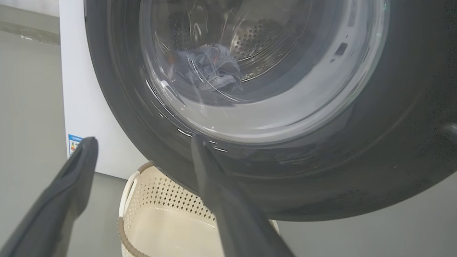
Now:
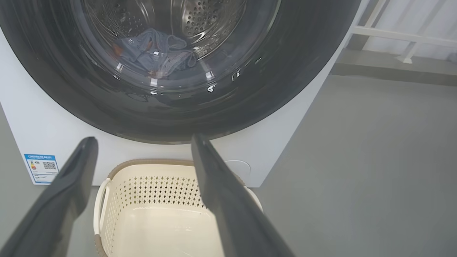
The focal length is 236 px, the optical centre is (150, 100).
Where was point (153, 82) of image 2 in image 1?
[196, 93]
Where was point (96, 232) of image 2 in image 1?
[120, 215]
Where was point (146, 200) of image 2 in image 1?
[166, 202]
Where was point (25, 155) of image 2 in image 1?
[69, 136]
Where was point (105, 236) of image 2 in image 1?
[126, 222]
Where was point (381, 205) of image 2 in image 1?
out of view
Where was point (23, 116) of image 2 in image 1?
[78, 101]
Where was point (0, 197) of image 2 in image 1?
[38, 169]
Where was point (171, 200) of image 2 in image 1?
[189, 207]
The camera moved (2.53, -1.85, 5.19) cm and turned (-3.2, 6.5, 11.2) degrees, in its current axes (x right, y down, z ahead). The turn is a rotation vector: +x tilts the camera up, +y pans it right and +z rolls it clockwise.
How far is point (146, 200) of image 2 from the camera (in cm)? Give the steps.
Match in image 1: (166, 202)
Lens distortion: small
Corrected for the turn = (166, 202) rotated by (3.2, -6.5, -11.2) degrees = (157, 184)
Shift in y = 184 - 200 = -16 px
Pixels from centre = 184 - 100 = 84 px
Depth = (focal length * move down - pixels from centre * move ahead) / shift = (236 * (-1.85) - 84 * 5.19) / (-16) = (-436.6 - 435.96) / (-16) = -872.56 / (-16) = 54.5 cm
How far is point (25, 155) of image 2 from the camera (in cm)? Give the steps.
Match in image 1: (69, 136)
Lens distortion: small
Corrected for the turn = (69, 136) rotated by (3.2, -6.5, -11.2) degrees = (47, 142)
Shift in x = 47 - 25 = 22 px
Pixels from centre = 47 - 150 = -103 px
Depth = (focal length * move right - pixels from centre * move ahead) / shift = (236 * 2.53 - (-103) * 5.19) / 22 = (597.08 - (-534.57)) / 22 = 1131.65 / 22 = 51.4 cm
